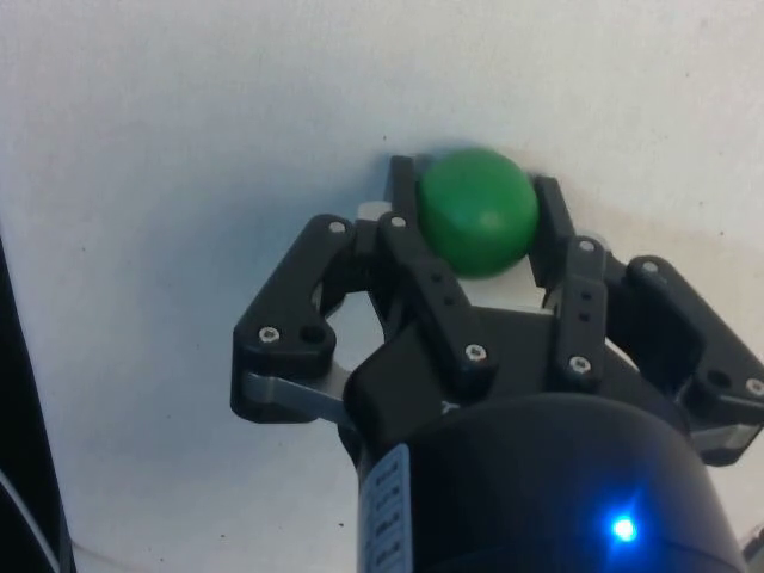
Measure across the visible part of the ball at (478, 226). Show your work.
Real span: about 4.3 cm
Edges: (478, 147), (478, 278)
Span in the image = 278 - 147 = 131 px
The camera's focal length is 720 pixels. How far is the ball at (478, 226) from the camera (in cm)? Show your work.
Distance = focal length * real span / span in the image = 720 * 4.3 / 131 = 23.6 cm
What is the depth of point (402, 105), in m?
0.240
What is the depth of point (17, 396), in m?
0.359
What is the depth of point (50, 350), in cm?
32.4
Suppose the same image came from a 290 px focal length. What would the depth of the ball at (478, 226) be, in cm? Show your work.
Distance = focal length * real span / span in the image = 290 * 4.3 / 131 = 9.5 cm
